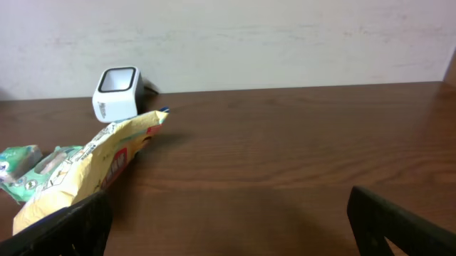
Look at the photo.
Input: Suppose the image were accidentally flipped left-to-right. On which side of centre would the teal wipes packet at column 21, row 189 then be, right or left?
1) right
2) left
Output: 1
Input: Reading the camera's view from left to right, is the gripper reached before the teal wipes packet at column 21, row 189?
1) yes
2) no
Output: 2
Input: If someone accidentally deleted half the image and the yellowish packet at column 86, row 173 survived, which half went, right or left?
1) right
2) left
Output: 1
